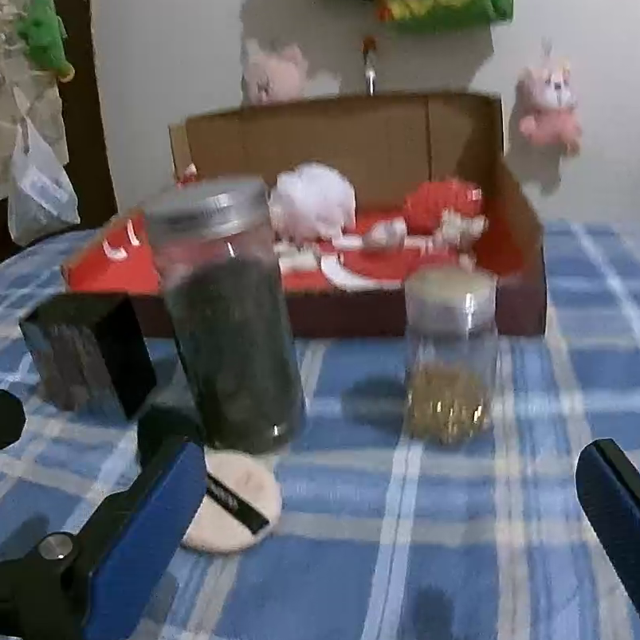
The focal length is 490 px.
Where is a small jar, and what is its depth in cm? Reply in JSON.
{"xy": [452, 336], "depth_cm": 20.7}
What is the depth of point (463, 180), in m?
0.517
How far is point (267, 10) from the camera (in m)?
1.187
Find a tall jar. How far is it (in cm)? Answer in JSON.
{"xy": [208, 229], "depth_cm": 18.0}
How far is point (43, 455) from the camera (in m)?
0.223
